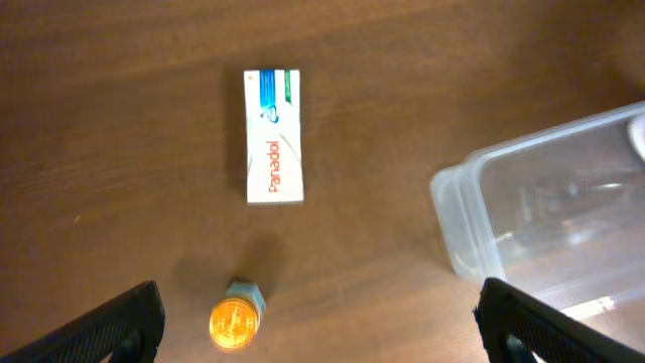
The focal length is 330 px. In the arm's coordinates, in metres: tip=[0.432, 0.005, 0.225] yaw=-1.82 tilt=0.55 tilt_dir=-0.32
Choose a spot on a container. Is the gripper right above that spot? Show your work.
Container: pixel (540, 200)
Going straight down, the gripper lands at: (312, 238)
Gap right in the image ≈ 0.244 m
Gap up in the image ≈ 0.039 m
Image right, in the arm's axes = (cos(yaw), sin(yaw)) = (cos(-1.82), sin(-1.82)) = (-0.247, -0.969)
Image up, in the arm's axes = (-sin(yaw), cos(yaw)) = (0.969, -0.247)
Move = gap right × image right + gap up × image up = 0.244 × (-0.247, -0.969) + 0.039 × (0.969, -0.247) = (-0.022, -0.246) m
New position = tip + move = (0.432, 0.005) + (-0.022, -0.246) = (0.410, -0.241) m
Distance to move = √((-0.022)² + (-0.246)²) = 0.247 m
Lined up (within 0.02 m)? 0.247 ≥ 0.02, so no
